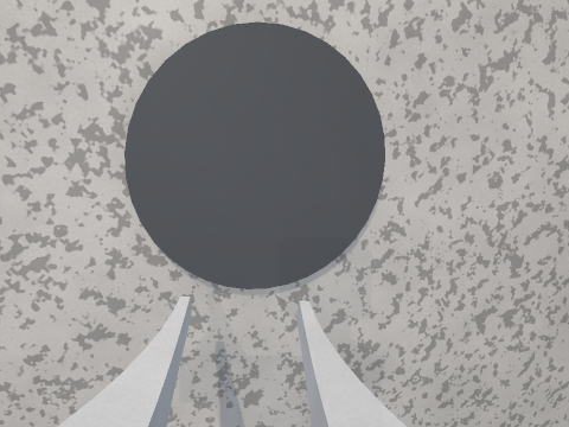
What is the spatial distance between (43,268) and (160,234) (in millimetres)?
48

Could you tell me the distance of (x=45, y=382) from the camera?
0.458ft

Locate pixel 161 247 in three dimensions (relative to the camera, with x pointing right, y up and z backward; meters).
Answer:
(-0.049, -0.013, -0.135)

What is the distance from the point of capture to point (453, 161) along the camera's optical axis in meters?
0.164

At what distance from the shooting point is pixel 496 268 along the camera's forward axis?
0.611 feet

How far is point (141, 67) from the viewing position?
12.1cm

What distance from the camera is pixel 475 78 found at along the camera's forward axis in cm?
15.7

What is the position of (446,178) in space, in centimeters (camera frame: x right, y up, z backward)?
(7.2, 1.6, -16.6)

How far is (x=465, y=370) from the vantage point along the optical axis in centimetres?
19.9

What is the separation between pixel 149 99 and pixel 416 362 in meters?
0.179

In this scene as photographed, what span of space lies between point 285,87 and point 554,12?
12.3 centimetres

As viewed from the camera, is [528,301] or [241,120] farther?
[528,301]

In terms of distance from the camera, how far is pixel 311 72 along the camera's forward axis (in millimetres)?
134

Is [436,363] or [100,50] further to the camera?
[436,363]

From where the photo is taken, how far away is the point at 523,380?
0.212 m

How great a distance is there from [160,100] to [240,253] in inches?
2.62
